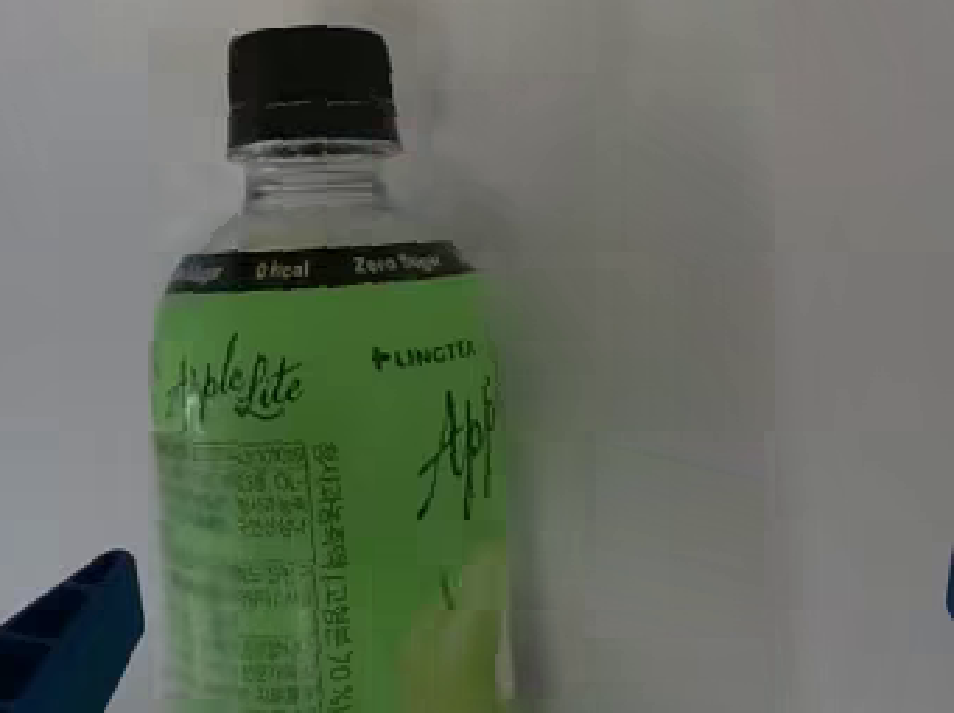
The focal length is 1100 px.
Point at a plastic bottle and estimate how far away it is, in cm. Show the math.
Position in the image: (348, 644)
Edges: (167, 602), (508, 579)
Apparent size = sqrt((508 - 167)^2 + (602 - 579)^2) = 342 px
True size: about 6.0 cm
Distance = focal length * true size / apparent size = 1100 * 6.0 / 342 = 19.3 cm
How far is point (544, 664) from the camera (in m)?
0.23
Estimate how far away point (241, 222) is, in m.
0.20
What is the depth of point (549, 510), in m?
0.23
